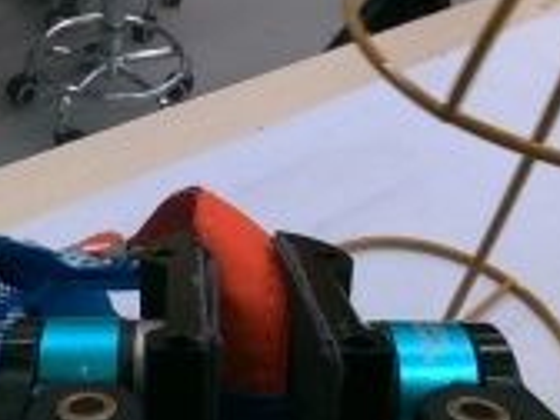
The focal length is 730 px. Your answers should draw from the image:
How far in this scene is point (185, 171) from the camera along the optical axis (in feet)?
1.48

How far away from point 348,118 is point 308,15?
1574mm

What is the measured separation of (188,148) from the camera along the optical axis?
0.49 m

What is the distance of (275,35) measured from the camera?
6.303 feet

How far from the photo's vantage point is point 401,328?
3.42 inches

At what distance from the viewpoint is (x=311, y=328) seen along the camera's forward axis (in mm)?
88

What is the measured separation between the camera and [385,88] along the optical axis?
568 mm

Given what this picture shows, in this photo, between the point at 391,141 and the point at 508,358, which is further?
the point at 391,141

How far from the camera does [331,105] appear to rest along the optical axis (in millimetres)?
540

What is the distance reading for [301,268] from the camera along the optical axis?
0.10 m

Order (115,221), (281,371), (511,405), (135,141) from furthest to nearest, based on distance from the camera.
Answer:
(135,141) → (115,221) → (281,371) → (511,405)

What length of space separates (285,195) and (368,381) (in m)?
0.38

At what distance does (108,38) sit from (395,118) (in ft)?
3.43

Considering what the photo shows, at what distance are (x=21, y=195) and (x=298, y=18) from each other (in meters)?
1.67

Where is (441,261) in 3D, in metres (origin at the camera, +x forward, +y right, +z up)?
(0.436, 0.091, -0.031)

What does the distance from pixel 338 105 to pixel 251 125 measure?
65 mm

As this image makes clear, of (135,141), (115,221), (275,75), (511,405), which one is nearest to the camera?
(511,405)

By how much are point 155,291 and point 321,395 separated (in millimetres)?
27

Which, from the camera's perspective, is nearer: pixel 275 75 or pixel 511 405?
pixel 511 405

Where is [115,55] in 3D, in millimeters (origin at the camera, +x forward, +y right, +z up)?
(1474, -340, 317)

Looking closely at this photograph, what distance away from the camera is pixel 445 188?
0.49m

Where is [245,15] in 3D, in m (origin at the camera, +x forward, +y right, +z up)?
(1.976, -0.101, 0.518)
